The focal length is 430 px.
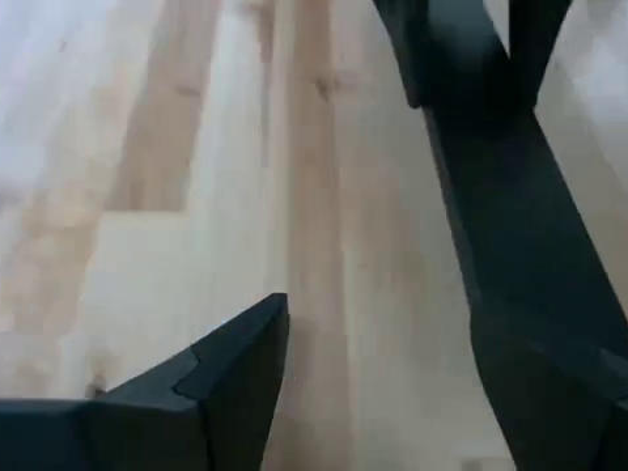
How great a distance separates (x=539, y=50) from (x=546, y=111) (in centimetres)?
11.4

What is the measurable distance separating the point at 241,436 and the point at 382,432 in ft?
0.44

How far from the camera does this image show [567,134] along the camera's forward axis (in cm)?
28.7

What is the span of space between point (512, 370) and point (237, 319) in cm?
5.7

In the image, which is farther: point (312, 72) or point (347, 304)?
point (312, 72)

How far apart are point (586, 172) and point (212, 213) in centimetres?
24.4

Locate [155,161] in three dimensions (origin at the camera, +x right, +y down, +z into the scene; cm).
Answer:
(-9.7, -4.5, 26.7)

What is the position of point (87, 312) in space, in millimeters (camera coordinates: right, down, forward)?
(-112, 38, 215)

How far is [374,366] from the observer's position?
20.4 centimetres

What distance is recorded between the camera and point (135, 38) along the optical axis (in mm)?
334

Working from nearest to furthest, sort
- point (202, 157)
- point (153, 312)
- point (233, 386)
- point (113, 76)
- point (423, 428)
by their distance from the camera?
1. point (233, 386)
2. point (423, 428)
3. point (153, 312)
4. point (202, 157)
5. point (113, 76)

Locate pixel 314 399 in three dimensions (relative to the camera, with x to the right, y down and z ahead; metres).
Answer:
(0.000, 0.076, 0.195)

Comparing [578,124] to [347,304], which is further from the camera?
[578,124]

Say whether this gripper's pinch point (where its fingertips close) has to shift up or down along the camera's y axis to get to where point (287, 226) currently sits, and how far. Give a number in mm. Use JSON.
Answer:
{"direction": "up", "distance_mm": 25}

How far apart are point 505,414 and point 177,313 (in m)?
0.17

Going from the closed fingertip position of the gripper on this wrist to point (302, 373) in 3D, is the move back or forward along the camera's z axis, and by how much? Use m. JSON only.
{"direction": "forward", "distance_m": 0.093}

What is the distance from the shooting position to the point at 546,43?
200 mm

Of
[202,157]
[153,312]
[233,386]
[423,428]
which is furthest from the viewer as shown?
[202,157]

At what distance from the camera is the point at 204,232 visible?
0.24m

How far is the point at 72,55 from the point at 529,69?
1.021ft

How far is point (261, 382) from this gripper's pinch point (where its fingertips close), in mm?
39

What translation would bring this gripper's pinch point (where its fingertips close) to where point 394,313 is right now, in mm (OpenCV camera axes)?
(25, 20, 110)

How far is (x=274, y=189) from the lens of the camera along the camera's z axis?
0.846 ft

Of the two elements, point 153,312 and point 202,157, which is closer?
point 153,312

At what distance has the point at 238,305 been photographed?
0.22 meters

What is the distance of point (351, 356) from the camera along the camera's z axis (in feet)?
0.68

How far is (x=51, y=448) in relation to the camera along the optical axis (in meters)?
0.04
